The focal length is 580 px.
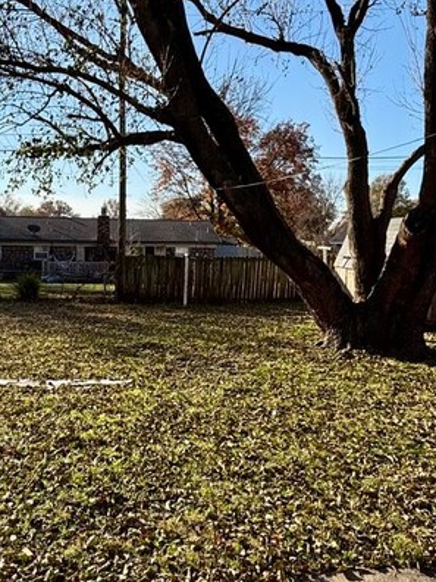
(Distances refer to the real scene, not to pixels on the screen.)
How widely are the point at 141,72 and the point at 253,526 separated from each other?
20.7 feet

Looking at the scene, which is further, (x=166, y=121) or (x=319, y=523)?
(x=166, y=121)

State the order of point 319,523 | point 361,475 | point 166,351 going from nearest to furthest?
1. point 319,523
2. point 361,475
3. point 166,351

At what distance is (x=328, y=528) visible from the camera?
10.8ft

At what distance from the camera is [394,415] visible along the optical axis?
5.55 metres

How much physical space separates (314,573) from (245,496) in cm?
84

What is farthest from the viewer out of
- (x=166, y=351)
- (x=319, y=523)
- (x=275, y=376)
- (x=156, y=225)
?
(x=156, y=225)

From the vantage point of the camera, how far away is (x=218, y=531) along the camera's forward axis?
321cm

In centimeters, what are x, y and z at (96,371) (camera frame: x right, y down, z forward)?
(-149, 96, 713)

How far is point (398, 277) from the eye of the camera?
320 inches

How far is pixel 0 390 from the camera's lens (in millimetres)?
6047

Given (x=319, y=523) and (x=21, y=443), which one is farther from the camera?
(x=21, y=443)

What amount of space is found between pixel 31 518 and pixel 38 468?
2.44 feet

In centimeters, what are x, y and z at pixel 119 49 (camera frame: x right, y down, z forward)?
(-139, -341, 791)

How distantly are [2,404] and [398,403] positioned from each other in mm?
3897

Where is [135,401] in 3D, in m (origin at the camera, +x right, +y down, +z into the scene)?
(-0.81, 1.07, 5.76)

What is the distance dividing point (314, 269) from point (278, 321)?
148 inches

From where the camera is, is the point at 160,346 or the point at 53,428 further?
the point at 160,346

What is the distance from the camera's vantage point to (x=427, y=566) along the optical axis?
298 cm

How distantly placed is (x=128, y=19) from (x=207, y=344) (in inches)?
195

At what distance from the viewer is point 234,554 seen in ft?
9.80

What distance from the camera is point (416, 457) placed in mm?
4423

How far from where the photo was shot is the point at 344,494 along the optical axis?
3.73 m
